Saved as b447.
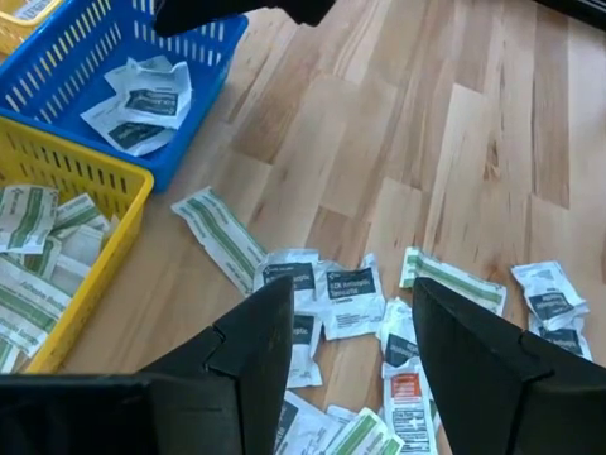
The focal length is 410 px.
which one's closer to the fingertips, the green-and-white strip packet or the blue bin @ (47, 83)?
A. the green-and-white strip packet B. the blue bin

A

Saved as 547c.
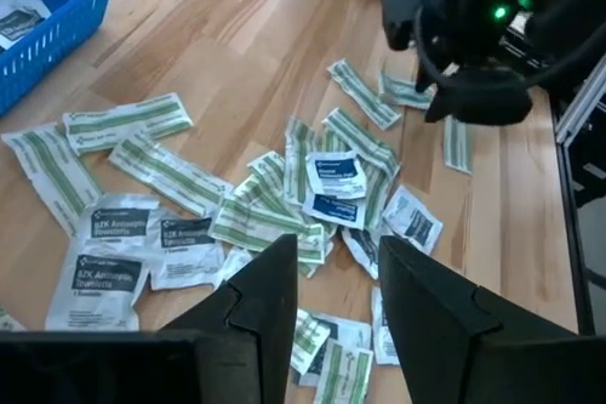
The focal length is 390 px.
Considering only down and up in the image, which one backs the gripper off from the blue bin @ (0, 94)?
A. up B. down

B

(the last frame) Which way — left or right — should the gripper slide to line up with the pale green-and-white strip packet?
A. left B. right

A

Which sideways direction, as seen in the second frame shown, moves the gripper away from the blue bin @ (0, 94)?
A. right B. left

A

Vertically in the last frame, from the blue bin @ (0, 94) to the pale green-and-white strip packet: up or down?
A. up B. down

B

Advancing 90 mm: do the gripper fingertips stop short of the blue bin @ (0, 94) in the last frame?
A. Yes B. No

A

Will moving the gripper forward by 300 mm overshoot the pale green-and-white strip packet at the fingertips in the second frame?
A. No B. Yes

B

